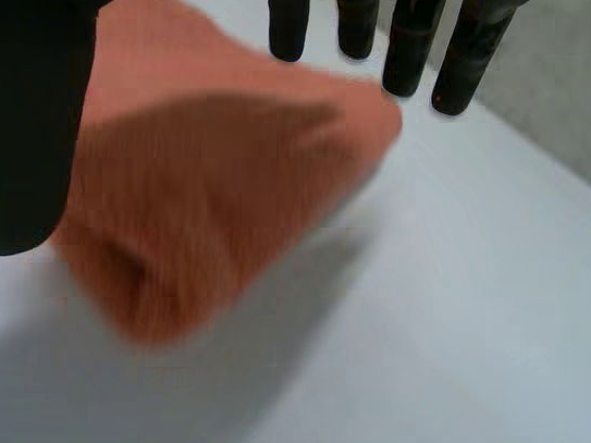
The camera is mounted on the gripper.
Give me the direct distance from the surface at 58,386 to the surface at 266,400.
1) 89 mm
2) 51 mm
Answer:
1
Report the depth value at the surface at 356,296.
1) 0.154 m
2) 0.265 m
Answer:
2
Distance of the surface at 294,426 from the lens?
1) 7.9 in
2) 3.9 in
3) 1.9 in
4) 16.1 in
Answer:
1
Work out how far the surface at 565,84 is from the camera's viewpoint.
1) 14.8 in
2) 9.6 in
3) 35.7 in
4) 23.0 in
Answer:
4
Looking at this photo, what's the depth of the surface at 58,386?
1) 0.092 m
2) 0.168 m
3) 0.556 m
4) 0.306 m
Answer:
2
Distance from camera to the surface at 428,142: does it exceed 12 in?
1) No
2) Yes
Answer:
2
